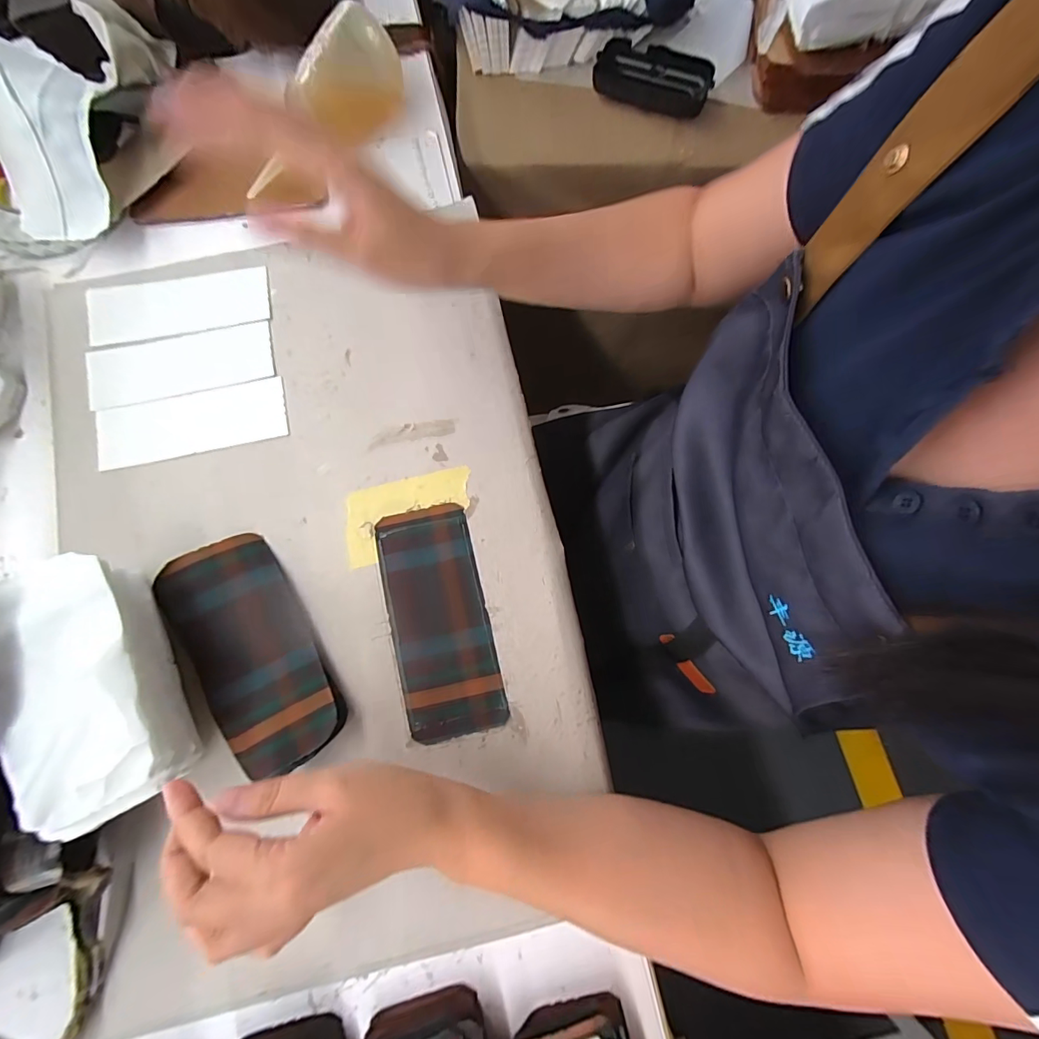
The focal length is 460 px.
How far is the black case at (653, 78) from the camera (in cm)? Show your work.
Edge pixels: (595, 62), (708, 96)
Actual size ≈ 11.4 cm
Size in pixels = √((708 - 595)² + (96 - 62)²) = 118 px
Depth = focal length × actual size / size in pixels = 460 × 11.4 / 118 = 44.4 cm
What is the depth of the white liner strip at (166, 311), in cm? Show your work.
Edge pixels: (87, 319), (269, 295)
Actual size ≈ 15.4 cm
Size in pixels = √((269 - 87)² + (319 - 295)²) = 184 px
Depth = focal length × actual size / size in pixels = 460 × 15.4 / 184 = 38.5 cm
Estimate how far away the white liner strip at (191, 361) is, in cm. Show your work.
Edge pixels: (87, 383), (271, 351)
Actual size ≈ 15.4 cm
Size in pixels = √((271 - 87)² + (383 - 351)²) = 187 px
Depth = focal length × actual size / size in pixels = 460 × 15.4 / 187 = 37.9 cm
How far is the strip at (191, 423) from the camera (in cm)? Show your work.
Edge pixels: (97, 443), (285, 406)
Actual size ≈ 15.4 cm
Size in pixels = √((285 - 97)² + (443 - 406)²) = 192 px
Depth = focal length × actual size / size in pixels = 460 × 15.4 / 192 = 36.9 cm
